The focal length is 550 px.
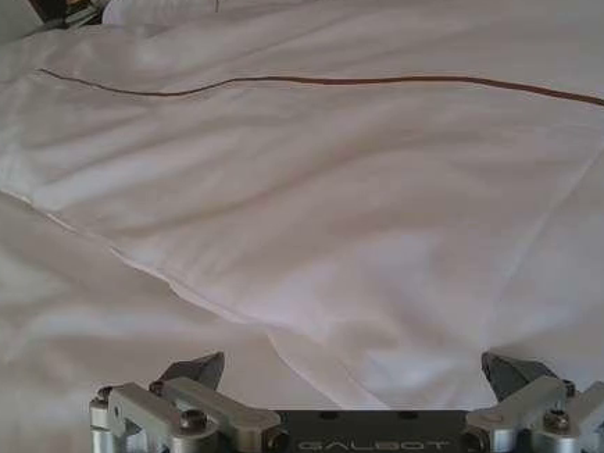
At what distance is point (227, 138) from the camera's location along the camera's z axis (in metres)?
0.421

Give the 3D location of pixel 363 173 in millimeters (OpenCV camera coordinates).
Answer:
(33, -29, 291)

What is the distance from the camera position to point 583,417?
119 millimetres

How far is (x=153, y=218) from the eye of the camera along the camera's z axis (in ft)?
1.413

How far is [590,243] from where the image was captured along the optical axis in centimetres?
21.0

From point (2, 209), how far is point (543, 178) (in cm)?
63.9

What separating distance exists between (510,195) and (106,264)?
1.185 ft

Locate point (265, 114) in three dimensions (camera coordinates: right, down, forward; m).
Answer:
(-0.026, -0.083, 0.407)

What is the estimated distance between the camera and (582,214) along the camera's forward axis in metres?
0.219

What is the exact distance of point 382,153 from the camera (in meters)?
0.293

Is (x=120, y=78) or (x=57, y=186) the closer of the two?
(x=57, y=186)

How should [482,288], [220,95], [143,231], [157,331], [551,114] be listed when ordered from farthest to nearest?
1. [220,95]
2. [143,231]
3. [157,331]
4. [551,114]
5. [482,288]

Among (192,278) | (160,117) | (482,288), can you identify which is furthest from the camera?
(160,117)

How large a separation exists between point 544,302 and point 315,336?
113mm

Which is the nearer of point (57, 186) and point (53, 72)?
point (57, 186)

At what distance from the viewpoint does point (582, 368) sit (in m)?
0.189

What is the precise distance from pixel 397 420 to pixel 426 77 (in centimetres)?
24.9

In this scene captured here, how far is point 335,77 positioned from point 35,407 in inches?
12.37

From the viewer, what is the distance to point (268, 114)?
1.326ft

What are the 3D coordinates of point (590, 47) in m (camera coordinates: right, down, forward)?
(0.157, -0.097, 0.288)

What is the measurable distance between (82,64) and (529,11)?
0.688 metres

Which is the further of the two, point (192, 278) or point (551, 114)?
point (192, 278)

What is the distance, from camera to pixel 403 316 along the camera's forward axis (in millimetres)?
234
